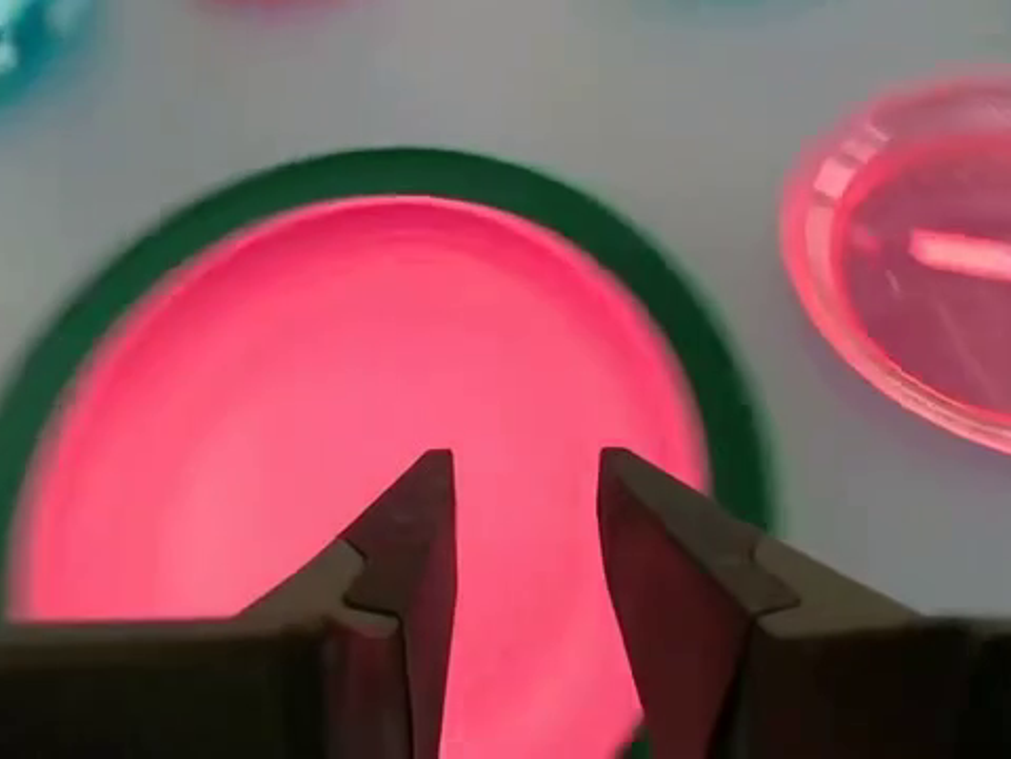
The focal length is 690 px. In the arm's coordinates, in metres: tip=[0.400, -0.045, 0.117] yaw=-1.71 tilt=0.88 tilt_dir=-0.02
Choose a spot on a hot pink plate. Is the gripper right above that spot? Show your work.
Hot pink plate: at (390, 327)
Spot straight below the gripper: (552, 608)
Offset right in the picture: about -0.048 m
Offset up in the picture: about 0.089 m
Picture right, in the arm's axes = (cos(yaw), sin(yaw)) = (cos(-1.71), sin(-1.71)) = (-0.139, -0.990)
Picture up, in the arm's axes = (-sin(yaw), cos(yaw)) = (0.990, -0.139)
Move = offset right * picture right + offset up * picture up = -0.048 * (-0.139, -0.990) + 0.089 * (0.990, -0.139) = (0.095, 0.035) m
Goal = tip + move = (0.400, -0.045) + (0.095, 0.035) = (0.495, -0.010) m
Distance to move = sqrt(0.095^2 + 0.035^2) = 0.101 m
Lined up (within 0.02 m)? 0.101 >= 0.02, so no
